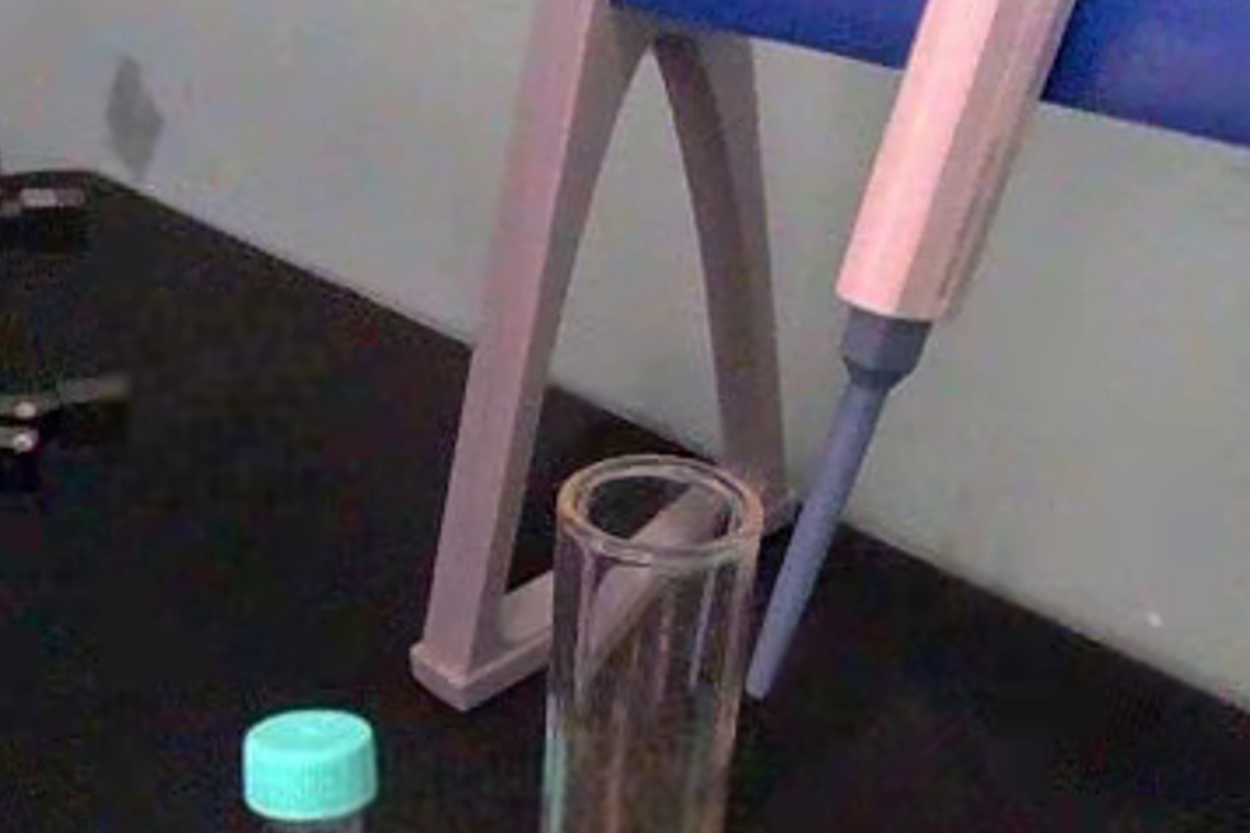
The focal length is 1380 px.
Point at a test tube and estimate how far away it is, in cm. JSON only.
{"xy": [628, 705], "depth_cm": 11.4}
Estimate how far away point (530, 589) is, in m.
0.455
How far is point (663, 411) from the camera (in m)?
0.576
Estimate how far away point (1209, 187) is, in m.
0.384
